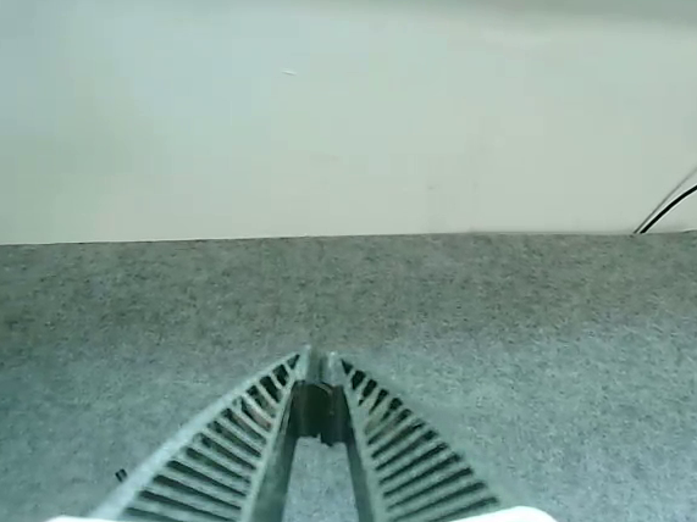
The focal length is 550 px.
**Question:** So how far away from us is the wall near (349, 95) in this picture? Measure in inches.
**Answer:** 13.4 inches

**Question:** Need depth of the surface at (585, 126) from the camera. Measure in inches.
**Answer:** 14.9 inches

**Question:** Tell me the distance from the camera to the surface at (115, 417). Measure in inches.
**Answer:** 13.6 inches

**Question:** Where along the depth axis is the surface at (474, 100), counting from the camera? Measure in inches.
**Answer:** 13.9 inches

